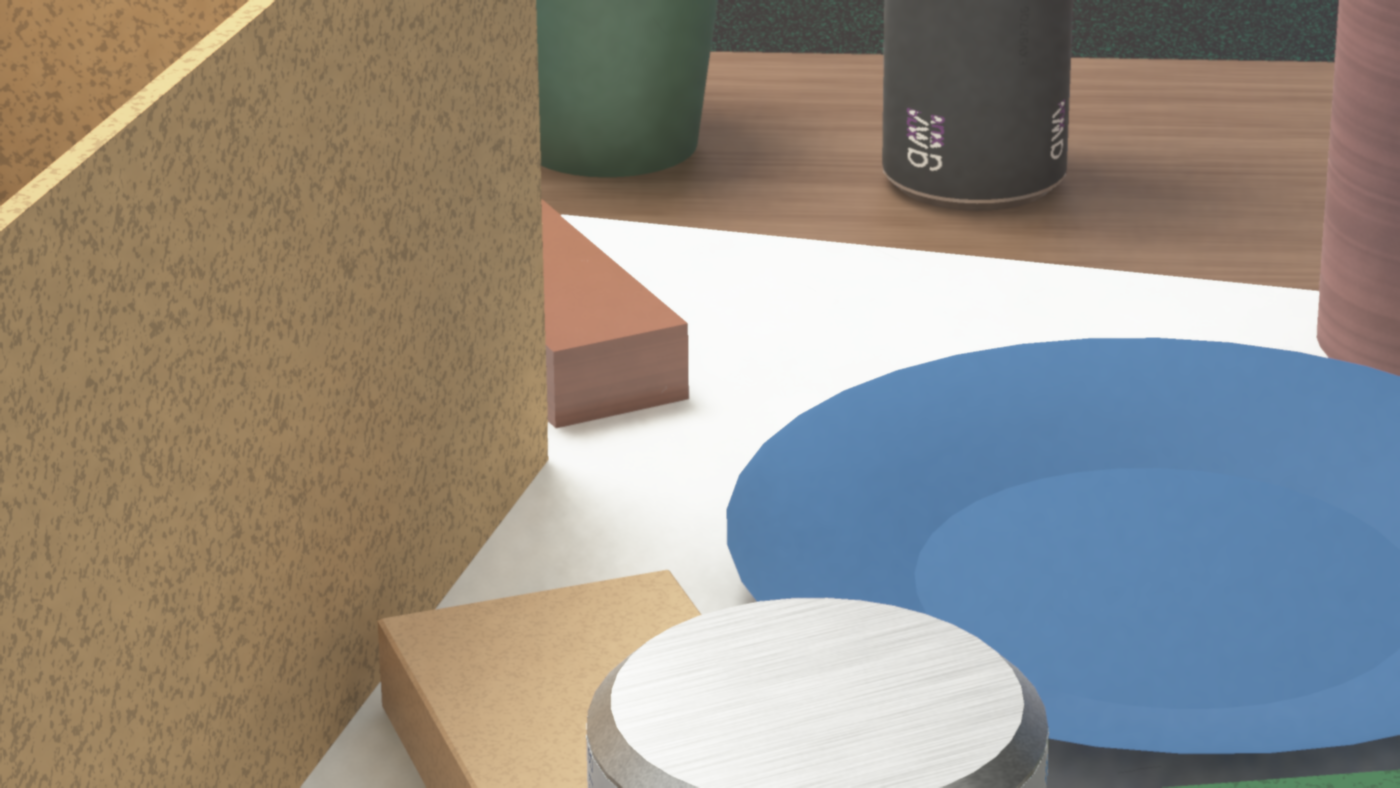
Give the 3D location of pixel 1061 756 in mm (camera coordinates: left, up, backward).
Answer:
(-76, -77, -800)

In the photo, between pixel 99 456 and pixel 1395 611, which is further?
pixel 1395 611

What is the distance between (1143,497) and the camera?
89.8 centimetres

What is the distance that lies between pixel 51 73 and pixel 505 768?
253 mm

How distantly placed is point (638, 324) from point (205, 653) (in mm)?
239

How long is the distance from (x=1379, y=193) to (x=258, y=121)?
1.097 ft

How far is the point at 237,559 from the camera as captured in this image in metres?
0.74

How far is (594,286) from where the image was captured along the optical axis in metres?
0.97

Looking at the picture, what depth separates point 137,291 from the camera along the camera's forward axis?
68.2 centimetres

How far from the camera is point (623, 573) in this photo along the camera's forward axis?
87.5 centimetres

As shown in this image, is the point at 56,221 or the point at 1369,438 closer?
the point at 56,221

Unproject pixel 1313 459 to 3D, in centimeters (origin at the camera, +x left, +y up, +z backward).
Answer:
(-14.7, -1.6, -90.7)

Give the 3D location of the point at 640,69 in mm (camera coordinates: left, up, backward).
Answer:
(17, 92, -1078)

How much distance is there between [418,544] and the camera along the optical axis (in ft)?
2.77

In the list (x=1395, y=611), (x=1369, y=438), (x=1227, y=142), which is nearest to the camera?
(x=1395, y=611)

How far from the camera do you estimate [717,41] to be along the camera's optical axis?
3.34 m

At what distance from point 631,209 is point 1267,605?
28.6cm

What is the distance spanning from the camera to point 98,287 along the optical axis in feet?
2.18

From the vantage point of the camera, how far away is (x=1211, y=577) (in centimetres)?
86.2

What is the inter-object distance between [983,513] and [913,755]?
1.003ft

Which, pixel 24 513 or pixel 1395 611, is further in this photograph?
pixel 1395 611

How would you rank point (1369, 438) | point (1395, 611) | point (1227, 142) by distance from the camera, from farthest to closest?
point (1227, 142)
point (1369, 438)
point (1395, 611)

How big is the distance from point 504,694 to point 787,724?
0.19 metres
